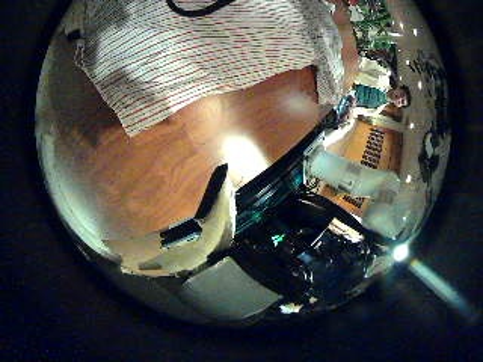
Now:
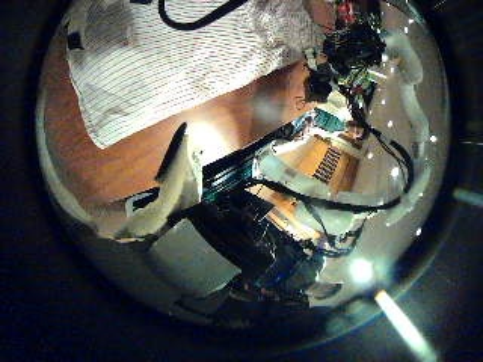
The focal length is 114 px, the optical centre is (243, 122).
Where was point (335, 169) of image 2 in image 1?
[382, 150]
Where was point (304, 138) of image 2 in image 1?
[350, 121]
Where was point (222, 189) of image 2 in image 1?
[268, 207]
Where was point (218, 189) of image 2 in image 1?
[263, 208]
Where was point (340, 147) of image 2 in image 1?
[382, 124]
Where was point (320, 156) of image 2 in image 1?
[365, 139]
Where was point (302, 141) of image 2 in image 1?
[349, 125]
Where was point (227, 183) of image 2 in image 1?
[273, 199]
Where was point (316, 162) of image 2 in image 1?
[362, 147]
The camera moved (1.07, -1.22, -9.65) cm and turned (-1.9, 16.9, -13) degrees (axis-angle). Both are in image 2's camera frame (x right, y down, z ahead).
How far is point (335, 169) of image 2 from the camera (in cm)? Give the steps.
Match in image 1: (382, 150)
Lens distortion: too large to triangulate
Depth by eye: about 410.9 cm
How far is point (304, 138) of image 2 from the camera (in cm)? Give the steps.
Match in image 1: (350, 121)
Lens distortion: too large to triangulate
Depth by eye: about 87.9 cm
